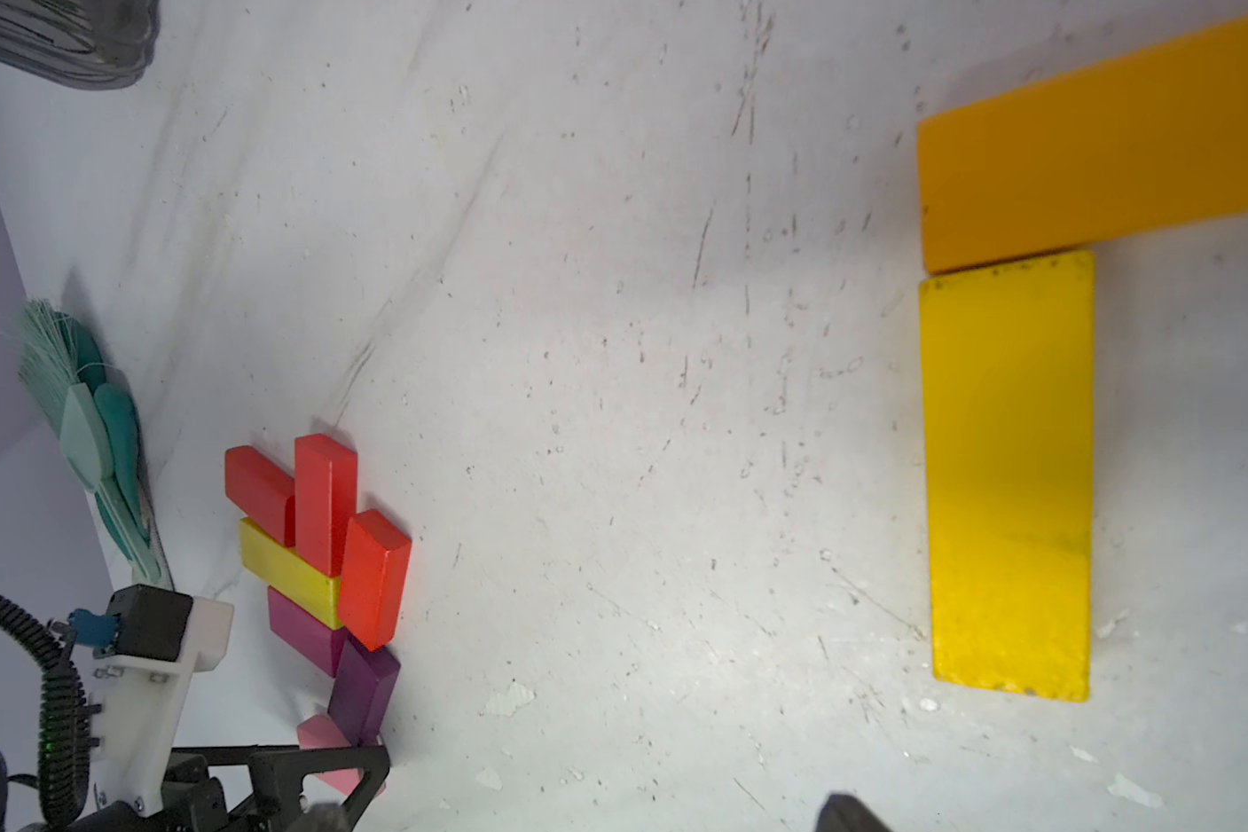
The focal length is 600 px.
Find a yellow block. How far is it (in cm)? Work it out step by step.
Pixel: (1009, 479)
Endpoints: (1004, 691), (1007, 265)
Size in the image = √((1007 − 1004)² + (691 − 265)²) = 426 px
Real size ≈ 8.9 cm
Distance from the camera = focal length × real size ÷ size in the image = 600 × 8.9 ÷ 426 = 12.5 cm
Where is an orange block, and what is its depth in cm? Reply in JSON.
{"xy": [1136, 129], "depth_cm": 10.7}
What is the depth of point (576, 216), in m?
0.192
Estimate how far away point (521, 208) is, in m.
0.203
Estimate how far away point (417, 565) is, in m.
0.280
